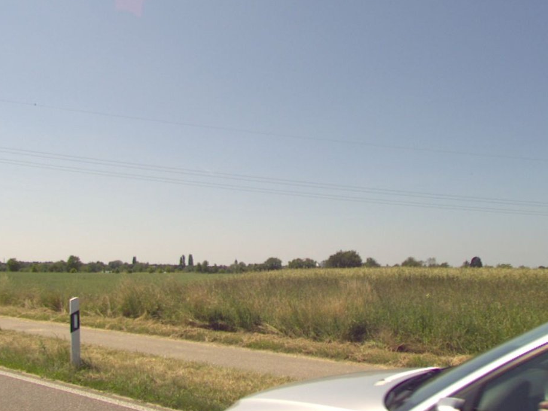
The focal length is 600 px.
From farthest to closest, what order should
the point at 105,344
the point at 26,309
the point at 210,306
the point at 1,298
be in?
the point at 1,298 > the point at 26,309 > the point at 210,306 > the point at 105,344

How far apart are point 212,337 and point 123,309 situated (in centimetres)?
571

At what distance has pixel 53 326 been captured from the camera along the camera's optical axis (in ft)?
56.9

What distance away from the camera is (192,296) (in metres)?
18.5

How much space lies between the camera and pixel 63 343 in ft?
40.1

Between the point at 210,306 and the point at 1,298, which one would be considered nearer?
the point at 210,306

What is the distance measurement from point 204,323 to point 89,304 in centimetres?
654

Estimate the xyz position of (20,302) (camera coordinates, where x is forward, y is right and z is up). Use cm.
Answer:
(2230, -983, -360)

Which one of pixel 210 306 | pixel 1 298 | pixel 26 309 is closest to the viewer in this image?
pixel 210 306

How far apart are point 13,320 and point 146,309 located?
5.32m

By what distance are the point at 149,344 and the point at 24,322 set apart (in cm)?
767

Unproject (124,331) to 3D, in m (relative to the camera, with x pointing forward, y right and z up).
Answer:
(15.66, -4.10, -3.26)

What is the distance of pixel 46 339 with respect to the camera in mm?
12937

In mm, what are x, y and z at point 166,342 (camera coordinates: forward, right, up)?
(13691, -2608, -3113)

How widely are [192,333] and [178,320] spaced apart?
2.20 m

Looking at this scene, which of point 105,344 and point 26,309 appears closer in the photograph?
point 105,344

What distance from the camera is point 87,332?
15771 millimetres

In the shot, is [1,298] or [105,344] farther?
[1,298]

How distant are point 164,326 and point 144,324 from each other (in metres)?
0.59

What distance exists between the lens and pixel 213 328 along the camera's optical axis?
49.5 feet

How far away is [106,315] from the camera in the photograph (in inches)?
733

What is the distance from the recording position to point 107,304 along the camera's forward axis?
18877mm

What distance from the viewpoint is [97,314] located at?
1905 cm
